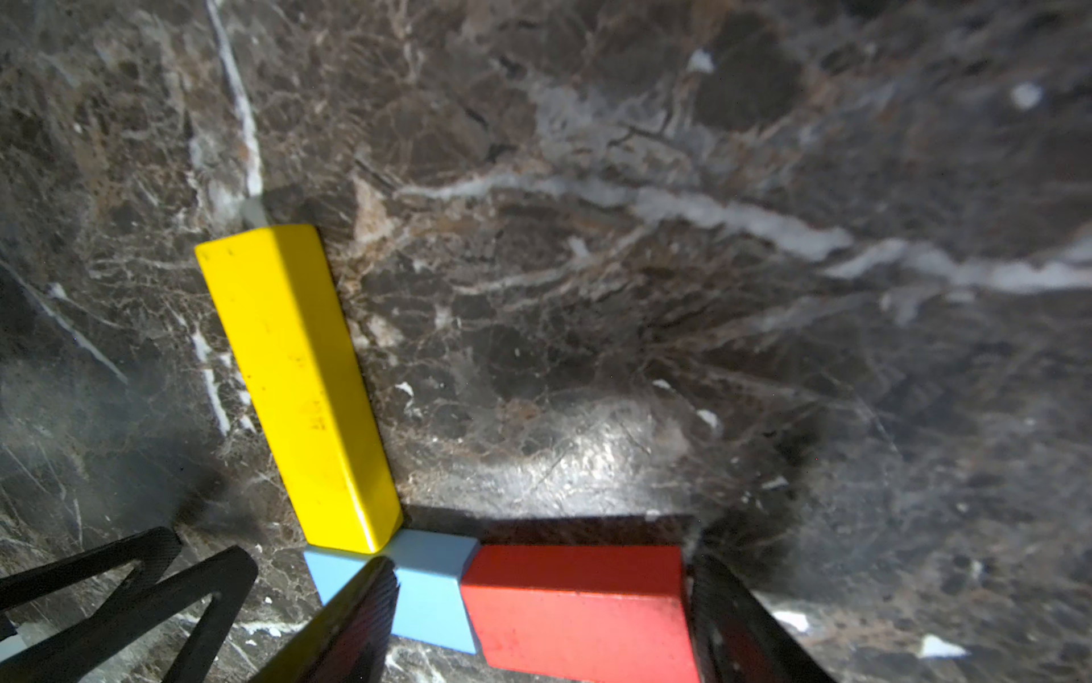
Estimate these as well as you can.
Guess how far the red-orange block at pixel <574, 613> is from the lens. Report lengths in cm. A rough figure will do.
10 cm
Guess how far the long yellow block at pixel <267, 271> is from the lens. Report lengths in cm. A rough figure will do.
9 cm
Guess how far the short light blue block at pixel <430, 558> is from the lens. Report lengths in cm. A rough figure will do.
11 cm
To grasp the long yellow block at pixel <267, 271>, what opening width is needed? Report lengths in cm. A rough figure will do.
3 cm
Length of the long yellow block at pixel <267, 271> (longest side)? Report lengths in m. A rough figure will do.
0.09 m
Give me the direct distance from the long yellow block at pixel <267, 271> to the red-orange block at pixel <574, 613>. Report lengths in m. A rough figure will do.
0.11 m
